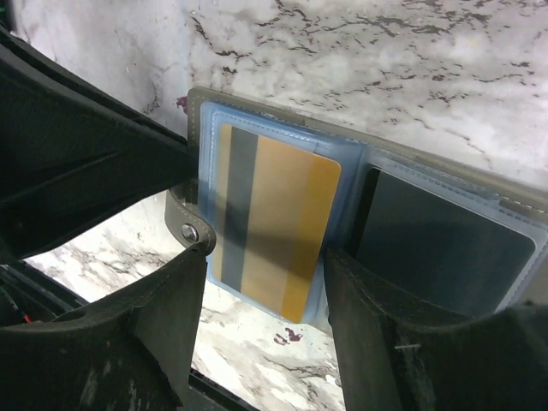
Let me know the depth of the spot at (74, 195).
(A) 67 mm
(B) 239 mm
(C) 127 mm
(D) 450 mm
C
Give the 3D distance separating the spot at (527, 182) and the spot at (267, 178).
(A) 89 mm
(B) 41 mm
A
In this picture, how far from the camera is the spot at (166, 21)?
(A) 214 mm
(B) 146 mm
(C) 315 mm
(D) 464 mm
B
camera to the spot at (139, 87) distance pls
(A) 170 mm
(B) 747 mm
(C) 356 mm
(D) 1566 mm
A
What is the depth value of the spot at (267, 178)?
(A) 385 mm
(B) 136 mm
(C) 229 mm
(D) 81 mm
B
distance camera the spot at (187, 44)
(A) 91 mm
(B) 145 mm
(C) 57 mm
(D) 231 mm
B
